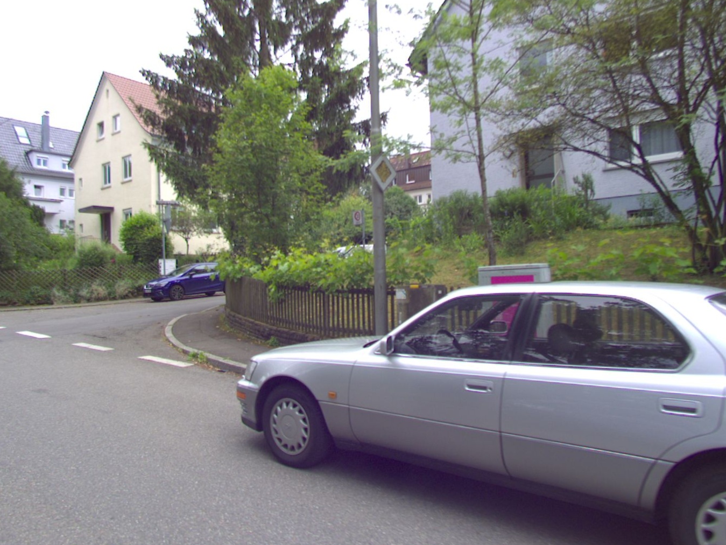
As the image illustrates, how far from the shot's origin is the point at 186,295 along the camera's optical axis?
2098 centimetres

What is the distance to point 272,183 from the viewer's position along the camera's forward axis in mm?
12476

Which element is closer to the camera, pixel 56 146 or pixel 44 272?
pixel 44 272

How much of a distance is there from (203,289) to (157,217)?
21.1ft

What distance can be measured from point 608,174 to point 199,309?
12.9m

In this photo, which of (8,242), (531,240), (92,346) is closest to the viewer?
(92,346)

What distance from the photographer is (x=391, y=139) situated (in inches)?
266

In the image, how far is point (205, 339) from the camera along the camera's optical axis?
1054cm

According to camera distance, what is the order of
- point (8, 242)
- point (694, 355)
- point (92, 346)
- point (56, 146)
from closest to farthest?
point (694, 355)
point (92, 346)
point (8, 242)
point (56, 146)

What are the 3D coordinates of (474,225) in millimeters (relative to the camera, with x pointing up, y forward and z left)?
(1189, 14226, -2905)

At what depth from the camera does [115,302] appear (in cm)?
2098

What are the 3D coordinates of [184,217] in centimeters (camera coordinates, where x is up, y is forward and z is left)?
(257, 2539, 866)

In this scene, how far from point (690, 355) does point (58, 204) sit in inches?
1946

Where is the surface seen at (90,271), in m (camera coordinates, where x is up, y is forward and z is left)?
(0.05, 21.76, 11.42)

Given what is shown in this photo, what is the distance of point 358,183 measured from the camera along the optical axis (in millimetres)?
15562

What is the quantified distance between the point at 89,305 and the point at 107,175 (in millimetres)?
13414

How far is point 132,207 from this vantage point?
29.1 meters

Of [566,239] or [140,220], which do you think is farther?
[140,220]

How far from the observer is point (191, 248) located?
29.9 m

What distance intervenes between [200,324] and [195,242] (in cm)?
1835

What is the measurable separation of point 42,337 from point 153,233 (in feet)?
42.8

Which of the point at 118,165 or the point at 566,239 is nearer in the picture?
the point at 566,239

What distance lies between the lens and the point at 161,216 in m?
25.7
